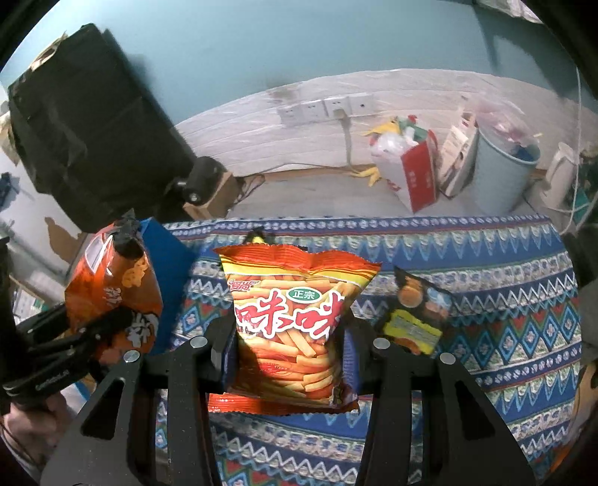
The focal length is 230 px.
Let me know the depth of the surface at 164,182. [centimetres] Tell me briefly.

Looks like 88.1 centimetres.

How far into the scene is the surface at 310,288, counting from the camera, in centimetres? Answer in a sentence.

I'd say 9.4 centimetres.

How far is the surface at 170,269 away from the surface at 164,182, in centimetres? Tell me briefly.

Around 71.7 centimetres, point to point.

